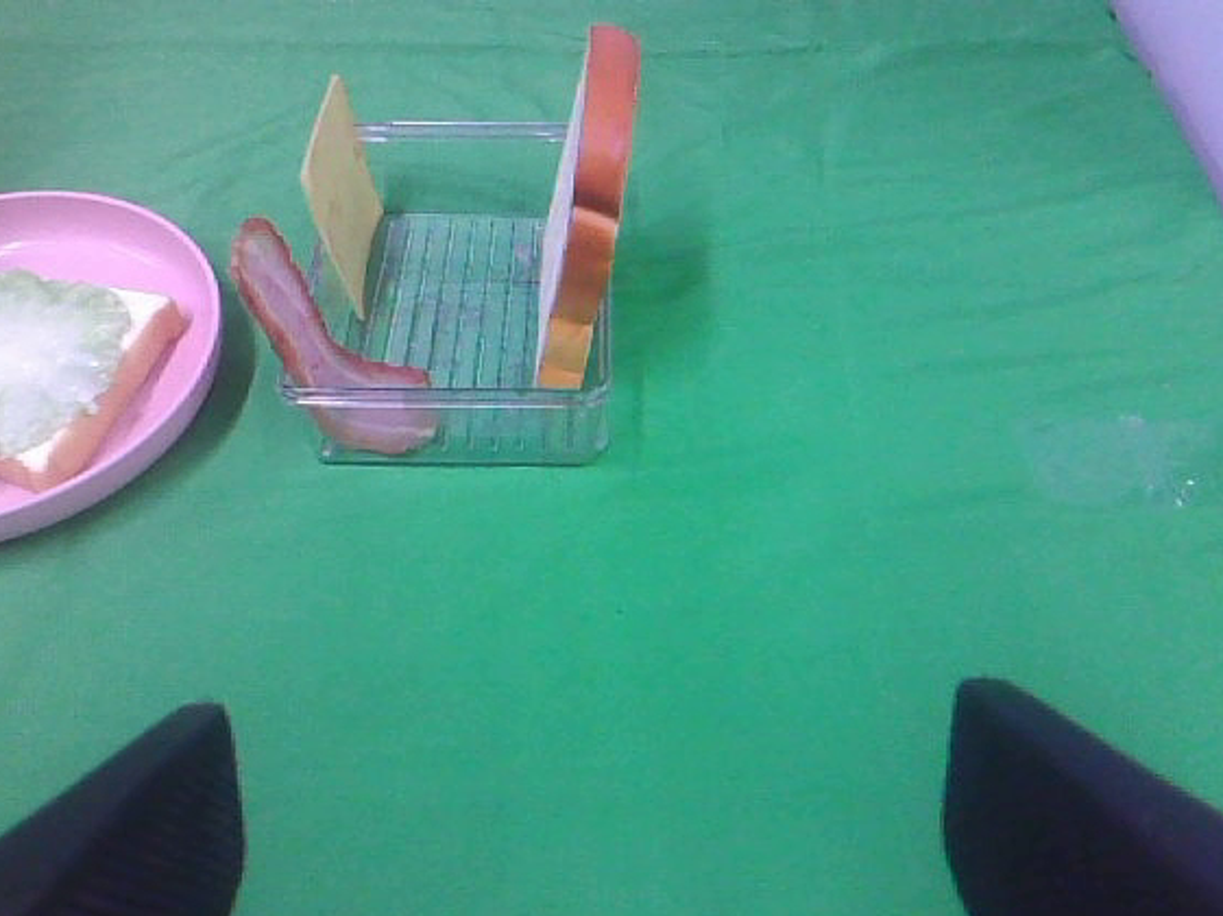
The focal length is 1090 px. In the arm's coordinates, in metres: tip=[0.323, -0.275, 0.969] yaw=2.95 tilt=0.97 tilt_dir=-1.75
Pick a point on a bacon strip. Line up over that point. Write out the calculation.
Bacon strip: pixel (271, 284)
Going straight down, the gripper lands: below the picture
Gap right in the picture ~ -0.117 m
Gap up in the picture ~ 0.265 m
Picture right, in the arm's axes = (cos(yaw), sin(yaw)) = (cos(2.95), sin(2.95)) = (-0.982, 0.190)
Picture up, in the arm's axes = (-sin(yaw), cos(yaw)) = (-0.190, -0.982)
Move = gap right * picture right + gap up * picture up = -0.117 * (-0.982, 0.190) + 0.265 * (-0.190, -0.982) = (0.065, -0.282) m
New position = tip + move = (0.323, -0.275) + (0.065, -0.282) = (0.388, -0.557) m
Distance to move = sqrt(0.065**2 + (-0.282)**2) = 0.289 m
Already lined up (within 0.02 m)? 0.289 >= 0.02, so no
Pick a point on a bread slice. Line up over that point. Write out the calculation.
Bread slice: pixel (49, 463)
Going straight down, the gripper lands: below the picture
Gap right in the picture ~ -0.209 m
Gap up in the picture ~ 0.215 m
Picture right, in the arm's axes = (cos(yaw), sin(yaw)) = (cos(2.95), sin(2.95)) = (-0.982, 0.190)
Picture up, in the arm's axes = (-sin(yaw), cos(yaw)) = (-0.190, -0.982)
Move = gap right * picture right + gap up * picture up = -0.209 * (-0.982, 0.190) + 0.215 * (-0.190, -0.982) = (0.164, -0.251) m
New position = tip + move = (0.323, -0.275) + (0.164, -0.251) = (0.487, -0.526) m
Distance to move = sqrt(0.164**2 + (-0.251)**2) = 0.300 m
Already lined up (within 0.02 m)? 0.300 >= 0.02, so no
